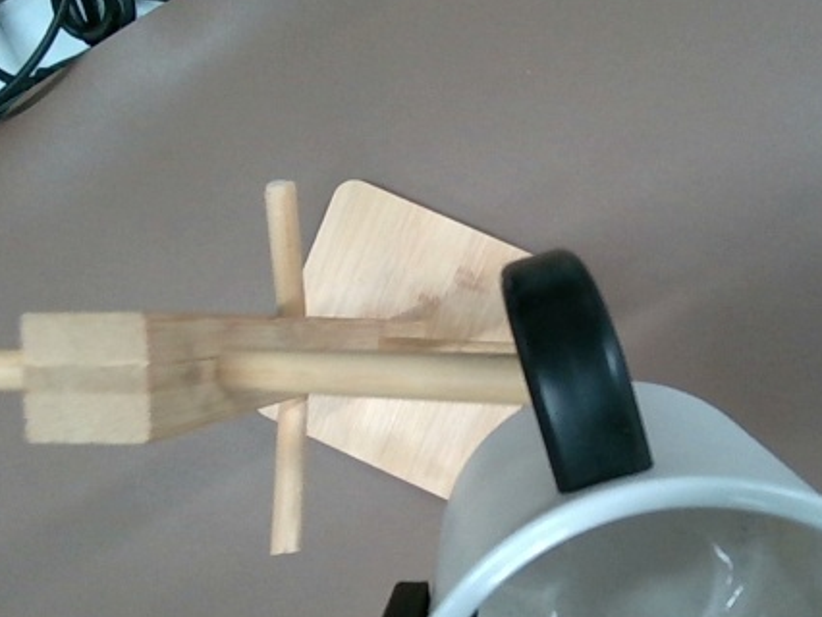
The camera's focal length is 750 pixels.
<question>Which would a tape measure from the camera show a smaller reading for, the black handle near (572, 373) or the cup near (720, 552)?</question>
<answer>The black handle.</answer>
<question>If someone wrongly assumed the black handle near (572, 373) and the cup near (720, 552) were equally far from the camera, would they overestimate or underestimate how big the black handle near (572, 373) is compared with the cup near (720, 552)?</question>
<answer>Overestimate.</answer>
<question>From the camera's view, is the claim 'the cup near (720, 552) is not left of the black handle near (572, 373)' mistaken?</question>
<answer>No.</answer>
<question>If someone looks at this photo as it is, which side, right or left, should they search for the cup near (720, 552)?</question>
<answer>Right.</answer>
<question>In the image, which direction should the rack peg near (377, 376) be nudged to increase its distance from the black handle near (572, 373), left or right?</question>
<answer>Left.</answer>
<question>Looking from the bottom of the picture upward, is the black handle near (572, 373) seen earlier than the cup near (720, 552)?</question>
<answer>No.</answer>
